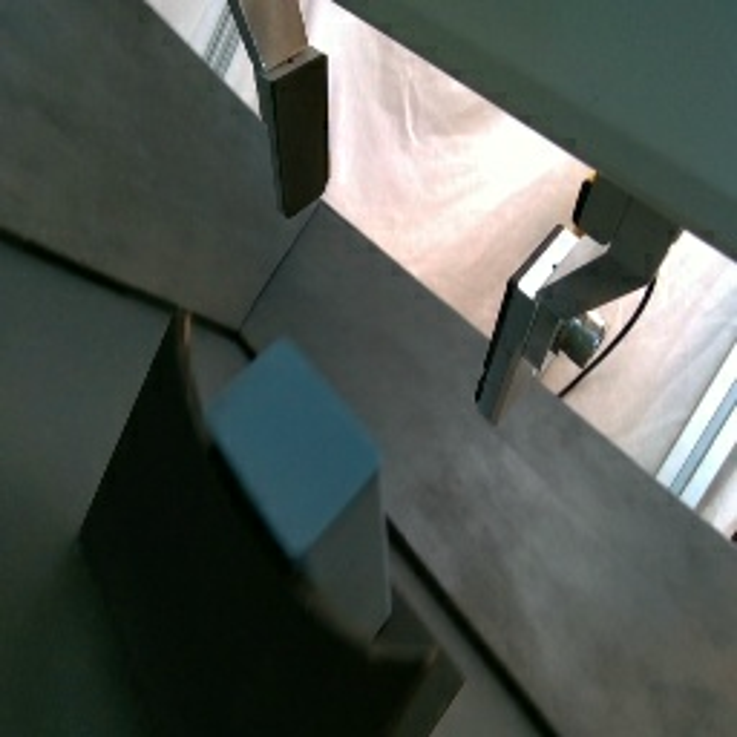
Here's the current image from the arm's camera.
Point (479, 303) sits 58.1 cm from the camera.
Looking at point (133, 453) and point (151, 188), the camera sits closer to point (133, 453).
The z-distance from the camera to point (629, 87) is 6.1 cm.
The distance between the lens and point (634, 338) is 49.3 cm.
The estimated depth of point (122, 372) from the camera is 27.4 cm.
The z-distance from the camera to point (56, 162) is 32.0 cm.
